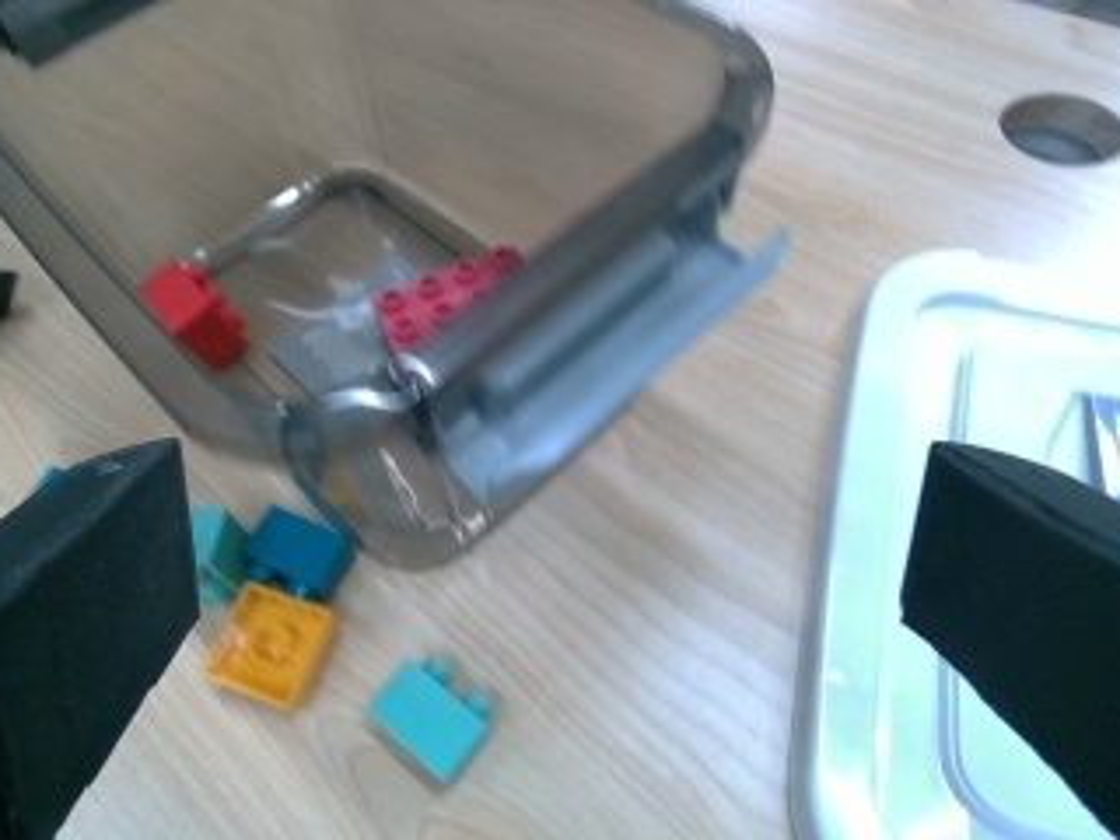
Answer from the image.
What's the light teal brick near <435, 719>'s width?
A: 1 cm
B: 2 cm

B

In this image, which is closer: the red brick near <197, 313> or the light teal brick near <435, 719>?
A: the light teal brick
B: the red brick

A

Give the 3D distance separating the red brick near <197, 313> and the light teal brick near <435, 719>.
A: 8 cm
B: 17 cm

B

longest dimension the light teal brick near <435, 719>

3 cm

